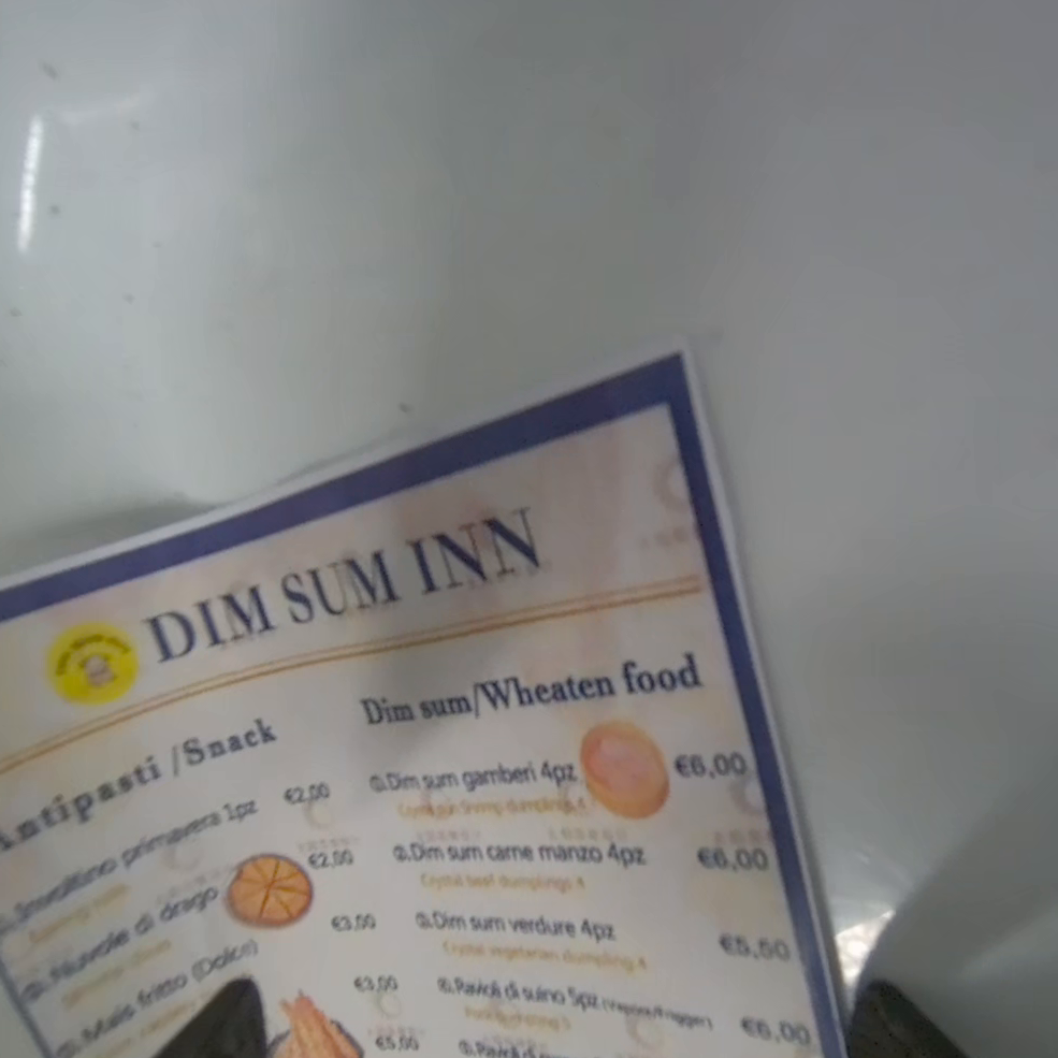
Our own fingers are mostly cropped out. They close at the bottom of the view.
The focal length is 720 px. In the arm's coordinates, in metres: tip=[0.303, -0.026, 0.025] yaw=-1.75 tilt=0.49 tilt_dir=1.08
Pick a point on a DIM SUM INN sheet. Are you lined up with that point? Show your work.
DIM SUM INN sheet: at (437, 803)
Spot straight below the gripper: (616, 967)
Offset right in the image ≈ -0.030 m
Offset up in the image ≈ 0.017 m
Image right, in the arm's axes = (cos(yaw), sin(yaw)) = (cos(-1.75), sin(-1.75)) = (-0.178, -0.984)
Image up, in the arm's axes = (-sin(yaw), cos(yaw)) = (0.984, -0.178)
Move = offset right × image right + offset up × image up = -0.030 × (-0.178, -0.984) + 0.017 × (0.984, -0.178) = (0.022, 0.026) m
New position = tip + move = (0.303, -0.026) + (0.022, 0.026) = (0.325, 0.000) m
Length of the move = √(0.022² + 0.026²) = 0.034 m
Lined up (within 0.02 m)? 0.034 ≥ 0.02, so no
